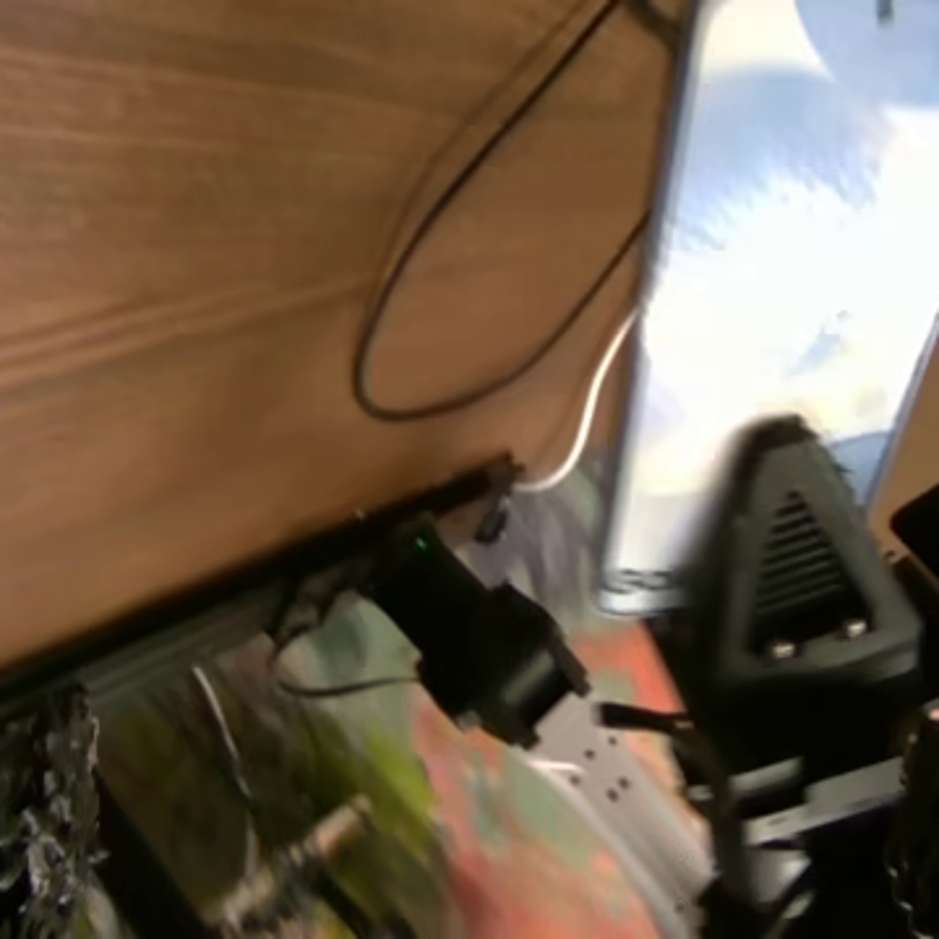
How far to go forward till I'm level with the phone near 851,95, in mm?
106
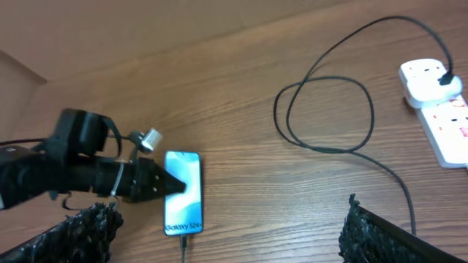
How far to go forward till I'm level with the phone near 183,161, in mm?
352
